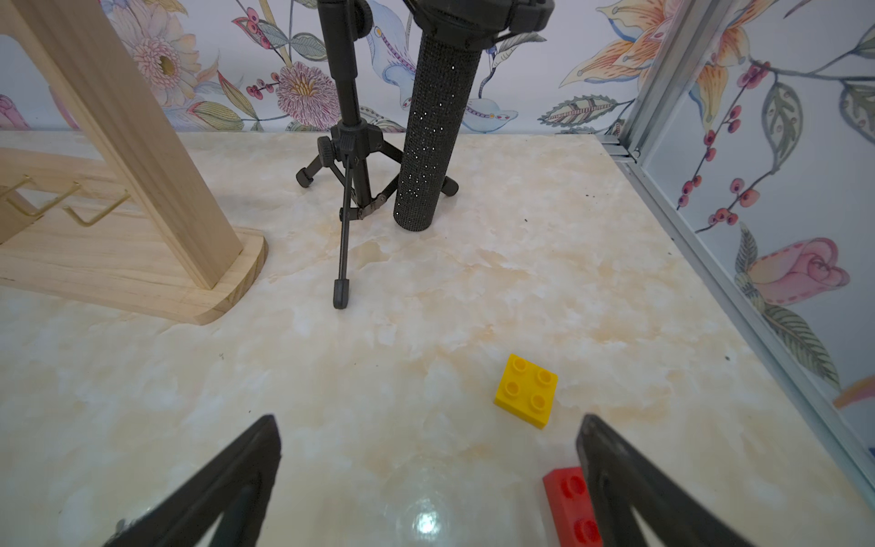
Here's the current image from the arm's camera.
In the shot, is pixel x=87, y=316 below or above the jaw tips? Pixel x=87, y=316 appears above the jaw tips in the shot.
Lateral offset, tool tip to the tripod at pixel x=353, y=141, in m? The horizontal offset in the image from the tool tip to the tripod at pixel x=353, y=141 is 0.058 meters left.
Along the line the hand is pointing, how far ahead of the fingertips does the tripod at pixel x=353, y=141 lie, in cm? The remaining forward travel before the fingers are even with the tripod at pixel x=353, y=141 is 18.3 centimeters.
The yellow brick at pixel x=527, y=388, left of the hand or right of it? With the gripper as reference, the yellow brick at pixel x=527, y=388 sits to the right.
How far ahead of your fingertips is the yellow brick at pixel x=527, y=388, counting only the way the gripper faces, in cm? Along the gripper's pointing direction, the yellow brick at pixel x=527, y=388 lies ahead of the fingertips by 7.8 centimeters.
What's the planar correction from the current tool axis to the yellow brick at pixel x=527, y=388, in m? To line the gripper up with the yellow brick at pixel x=527, y=388 in its own frame, it should move 0.062 meters right and 0.065 meters down.
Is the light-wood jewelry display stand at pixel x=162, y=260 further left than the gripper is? Yes.
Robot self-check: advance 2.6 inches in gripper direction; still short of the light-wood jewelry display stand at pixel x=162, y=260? Yes.
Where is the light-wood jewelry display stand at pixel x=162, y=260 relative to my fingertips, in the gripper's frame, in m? The TCP reaches the light-wood jewelry display stand at pixel x=162, y=260 after a tool-frame translation of 0.221 meters left, 0.024 meters down and 0.161 meters forward.
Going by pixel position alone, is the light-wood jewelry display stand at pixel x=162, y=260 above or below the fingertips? In the camera image, the light-wood jewelry display stand at pixel x=162, y=260 is above the fingertips.
